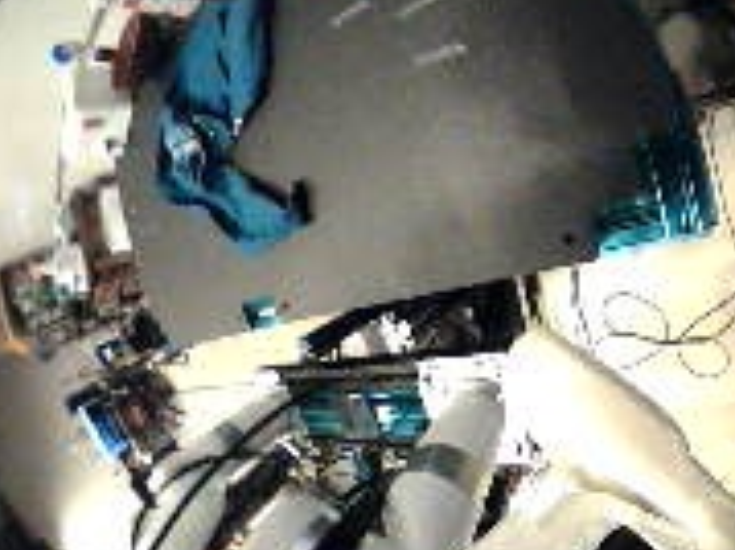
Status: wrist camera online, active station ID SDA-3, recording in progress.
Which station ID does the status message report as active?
Station ID SDA-3
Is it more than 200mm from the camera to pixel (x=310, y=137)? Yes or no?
yes
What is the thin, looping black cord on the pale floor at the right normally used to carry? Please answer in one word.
Electricity
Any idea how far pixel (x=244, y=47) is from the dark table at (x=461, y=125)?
319mm
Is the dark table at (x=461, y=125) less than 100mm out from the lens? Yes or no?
no
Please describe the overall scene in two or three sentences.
The image shows a grey tabletop with a rounded edge, on which a crumpled blue item lies towards the left and a blue-green object sits near the right edge. Below it are pale tubular parts, dark cables and assorted equipment above a light-coloured floor. The left side is cluttered with various small items, and the picture is blurry.
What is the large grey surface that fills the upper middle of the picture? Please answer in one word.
Table
